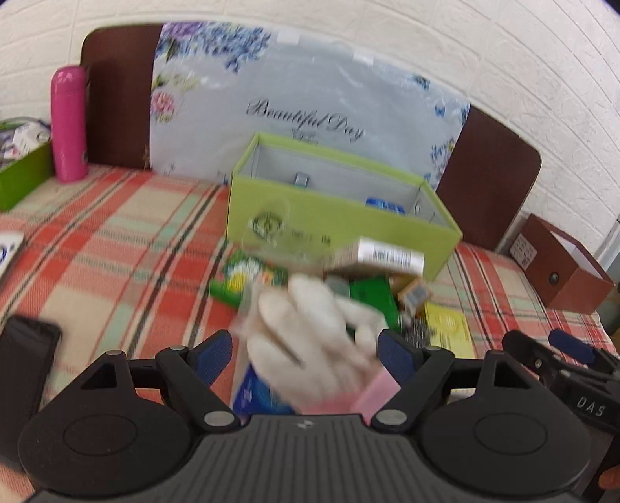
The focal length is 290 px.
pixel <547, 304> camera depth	41.1 cm
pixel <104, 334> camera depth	19.9 cm
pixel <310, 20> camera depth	31.5 cm
